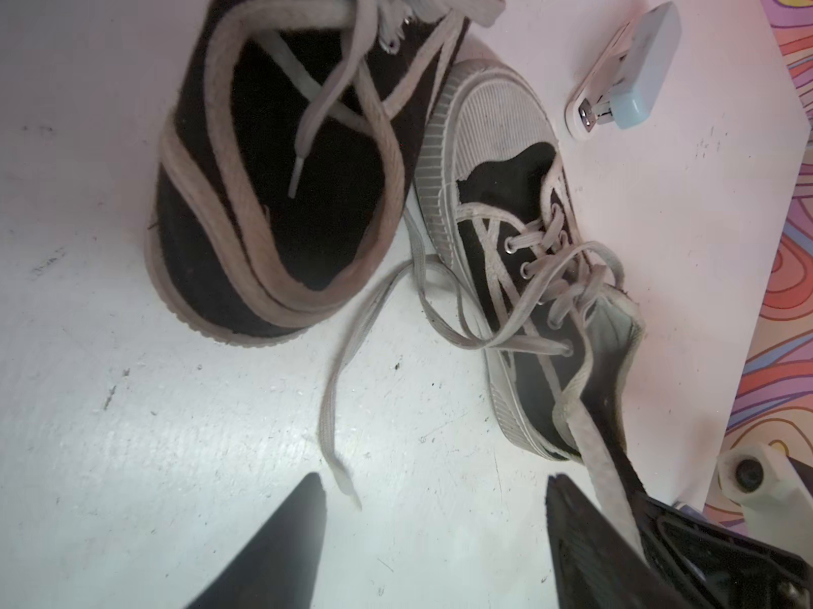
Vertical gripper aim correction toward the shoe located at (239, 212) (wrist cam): up
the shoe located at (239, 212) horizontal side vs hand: left
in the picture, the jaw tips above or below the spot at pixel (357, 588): above
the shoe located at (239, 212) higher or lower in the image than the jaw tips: higher
